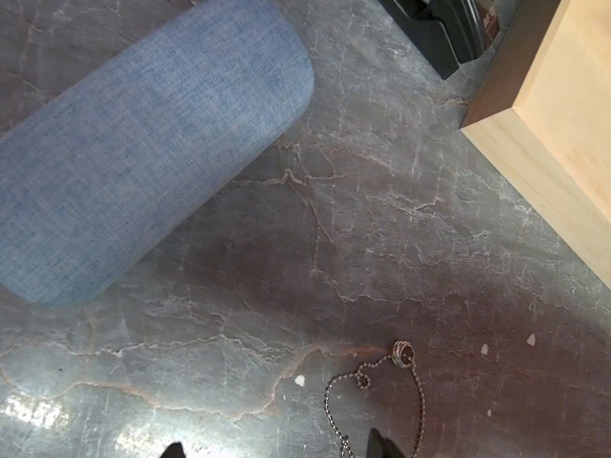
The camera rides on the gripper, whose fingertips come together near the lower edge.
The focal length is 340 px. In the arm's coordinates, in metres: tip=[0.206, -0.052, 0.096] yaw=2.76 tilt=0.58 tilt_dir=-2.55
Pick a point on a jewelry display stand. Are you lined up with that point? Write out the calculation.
Jewelry display stand: pixel (609, 138)
Going straight down, the gripper lands at: (222, 368)
Gap right in the image: about 0.326 m
Gap up in the image: about 0.150 m
Image right, in the arm's axes = (cos(yaw), sin(yaw)) = (cos(2.76), sin(2.76)) = (-0.928, 0.372)
Image up, in the arm's axes = (-sin(yaw), cos(yaw)) = (-0.372, -0.928)
Move = gap right * image right + gap up * image up = 0.326 * (-0.928, 0.372) + 0.150 * (-0.372, -0.928) = (-0.358, -0.018) m
New position = tip + move = (0.206, -0.052) + (-0.358, -0.018) = (-0.152, -0.070) m
Distance to move = sqrt((-0.358)^2 + (-0.018)^2) = 0.358 m
Lined up (within 0.02 m)? 0.358 >= 0.02, so no
